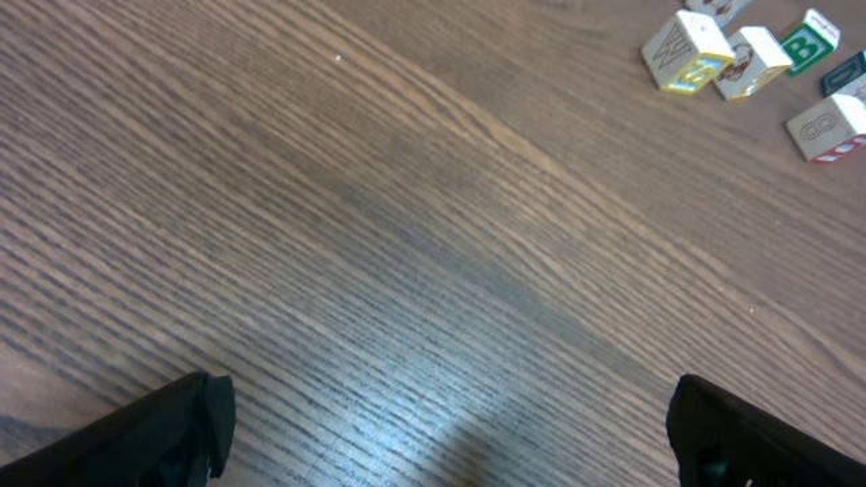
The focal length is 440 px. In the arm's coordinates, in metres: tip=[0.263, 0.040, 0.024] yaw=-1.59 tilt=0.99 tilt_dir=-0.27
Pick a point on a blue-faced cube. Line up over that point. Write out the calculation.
Blue-faced cube: at (843, 81)
Spot straight below the gripper: (387, 417)
Error right in the image ≈ 0.338 m
Error up in the image ≈ 0.252 m
Image right, in the arm's axes = (cos(yaw), sin(yaw)) = (cos(-1.59), sin(-1.59)) = (-0.019, -1.000)
Image up, in the arm's axes = (-sin(yaw), cos(yaw)) = (1.000, -0.019)
Move = error right × image right + error up × image up = 0.338 × (-0.019, -1.000) + 0.252 × (1.000, -0.019) = (0.246, -0.343) m
Target = tip + move = (0.263, 0.040) + (0.246, -0.343) = (0.509, -0.303) m
Length of the move = √(0.246² + (-0.343)²) = 0.422 m
Lined up before the move (within 0.02 m)? 0.422 ≥ 0.02, so no
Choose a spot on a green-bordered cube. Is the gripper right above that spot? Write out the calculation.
Green-bordered cube: at (809, 42)
Spot straight below the gripper: (387, 417)
Error right in the image ≈ 0.292 m
Error up in the image ≈ 0.264 m
Image right, in the arm's axes = (cos(yaw), sin(yaw)) = (cos(-1.59), sin(-1.59)) = (-0.019, -1.000)
Image up, in the arm's axes = (-sin(yaw), cos(yaw)) = (1.000, -0.019)
Move = error right × image right + error up × image up = 0.292 × (-0.019, -1.000) + 0.264 × (1.000, -0.019) = (0.258, -0.297) m
Target = tip + move = (0.263, 0.040) + (0.258, -0.297) = (0.521, -0.257) m
Length of the move = √(0.258² + (-0.297)²) = 0.393 m
Lined up (within 0.02 m)? 0.393 ≥ 0.02, so no
